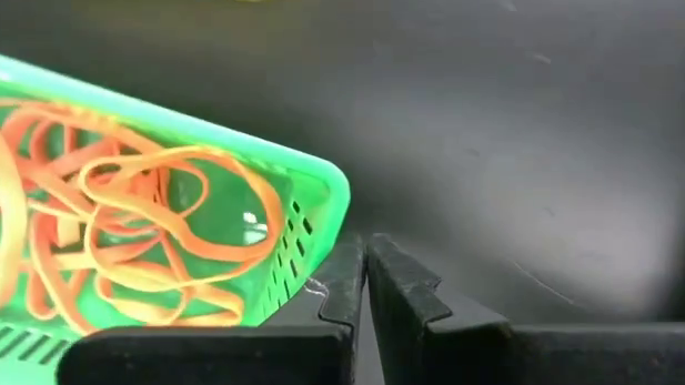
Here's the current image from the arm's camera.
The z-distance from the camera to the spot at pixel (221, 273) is 14.1 centimeters.
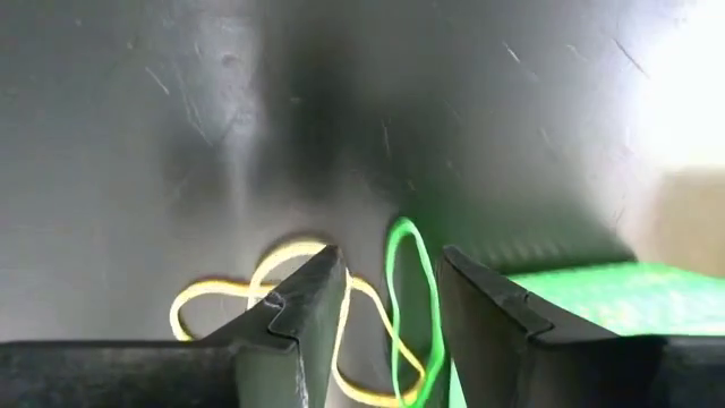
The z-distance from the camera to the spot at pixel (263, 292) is 13.9 centimeters.
